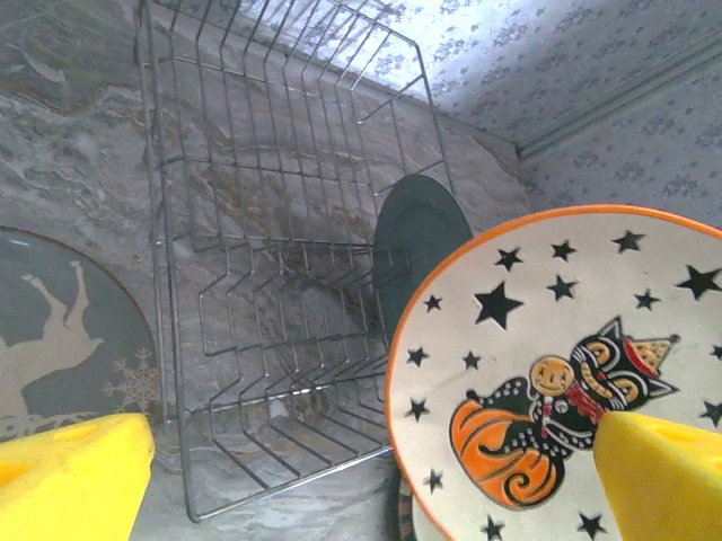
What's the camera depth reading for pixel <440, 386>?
The depth of pixel <440, 386> is 246mm.
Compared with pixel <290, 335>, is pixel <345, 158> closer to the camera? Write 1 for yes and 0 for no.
0
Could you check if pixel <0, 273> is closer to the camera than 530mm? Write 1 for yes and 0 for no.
1
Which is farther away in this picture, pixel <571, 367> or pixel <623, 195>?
Comparing how far pixel <571, 367> and pixel <623, 195> are from the camera, the farther is pixel <623, 195>.
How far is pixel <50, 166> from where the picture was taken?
Pixel <50, 166> appears at a camera distance of 356mm.
